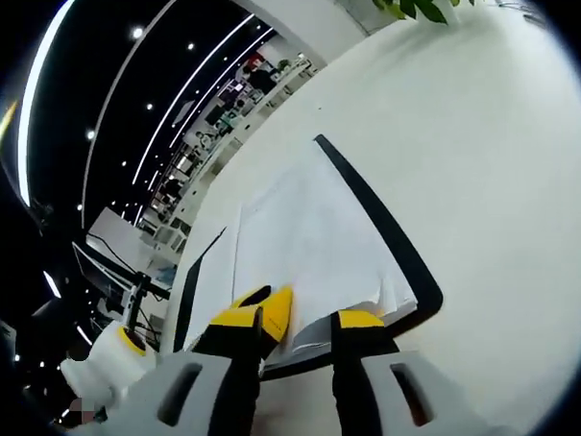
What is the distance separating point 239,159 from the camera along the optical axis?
809mm

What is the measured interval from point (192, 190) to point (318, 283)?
9.430ft

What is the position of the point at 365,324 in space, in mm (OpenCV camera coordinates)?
(36, 52, 84)

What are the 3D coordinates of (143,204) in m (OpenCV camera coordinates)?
(-4.376, -0.440, 4.888)

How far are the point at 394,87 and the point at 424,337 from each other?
32.9cm

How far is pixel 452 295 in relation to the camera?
3.24 inches

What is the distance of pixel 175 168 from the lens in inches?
207.93

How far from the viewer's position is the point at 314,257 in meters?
0.167

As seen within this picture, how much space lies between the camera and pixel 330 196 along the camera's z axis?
20.2 centimetres

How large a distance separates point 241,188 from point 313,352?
18.02 inches

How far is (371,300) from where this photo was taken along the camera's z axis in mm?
108

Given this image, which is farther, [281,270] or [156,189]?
[156,189]

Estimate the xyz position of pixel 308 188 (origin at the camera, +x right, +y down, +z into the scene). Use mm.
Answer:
(22, -36, 244)

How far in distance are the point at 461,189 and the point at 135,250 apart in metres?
5.068

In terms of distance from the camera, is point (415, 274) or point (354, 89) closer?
point (415, 274)

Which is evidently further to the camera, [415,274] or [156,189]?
[156,189]

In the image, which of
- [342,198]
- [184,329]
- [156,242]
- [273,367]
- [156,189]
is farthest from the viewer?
[156,189]

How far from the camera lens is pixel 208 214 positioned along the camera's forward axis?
679mm

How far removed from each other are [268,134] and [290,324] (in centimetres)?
64.7

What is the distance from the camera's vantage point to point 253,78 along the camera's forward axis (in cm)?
354.0

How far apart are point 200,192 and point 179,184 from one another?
8.613 ft

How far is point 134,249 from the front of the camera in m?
3.568

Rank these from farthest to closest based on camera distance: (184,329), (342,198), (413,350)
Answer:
(184,329)
(342,198)
(413,350)
